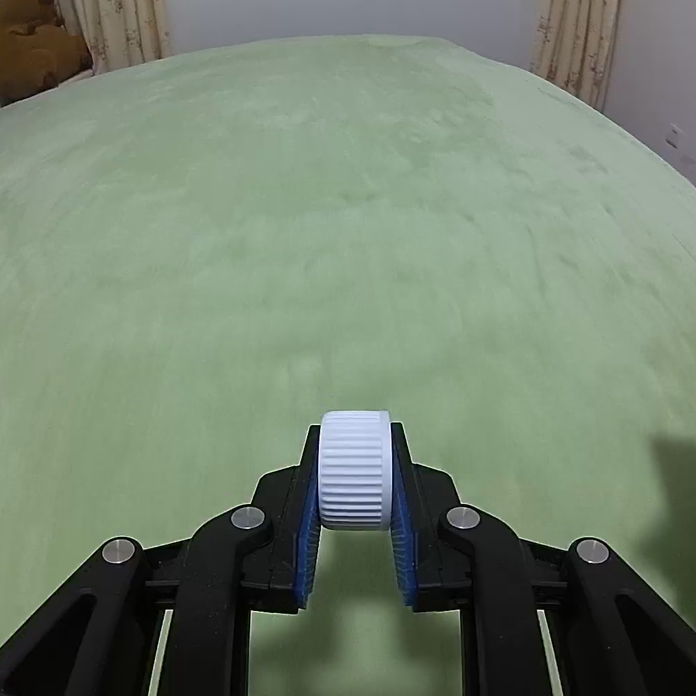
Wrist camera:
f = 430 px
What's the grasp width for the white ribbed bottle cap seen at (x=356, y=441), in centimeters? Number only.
1.7
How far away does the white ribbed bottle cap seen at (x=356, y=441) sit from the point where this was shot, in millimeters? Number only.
99
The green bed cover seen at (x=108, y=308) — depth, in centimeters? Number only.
26.3
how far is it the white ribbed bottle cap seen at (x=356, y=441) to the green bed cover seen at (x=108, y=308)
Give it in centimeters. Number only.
24.4
